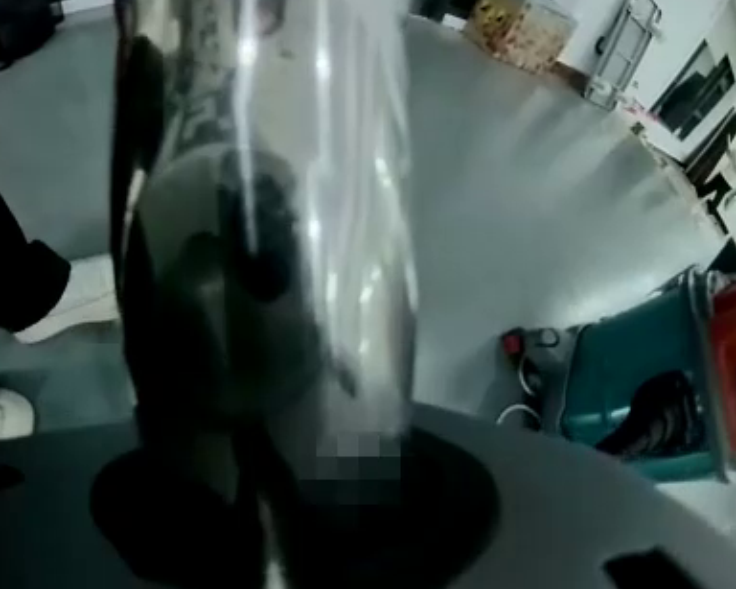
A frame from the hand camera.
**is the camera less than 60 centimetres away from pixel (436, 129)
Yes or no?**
no

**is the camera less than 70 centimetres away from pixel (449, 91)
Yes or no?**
no

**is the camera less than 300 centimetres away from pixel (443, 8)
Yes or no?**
yes

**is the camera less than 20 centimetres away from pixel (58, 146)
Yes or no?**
no

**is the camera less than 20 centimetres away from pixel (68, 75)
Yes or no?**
no

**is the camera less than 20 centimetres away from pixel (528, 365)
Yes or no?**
no

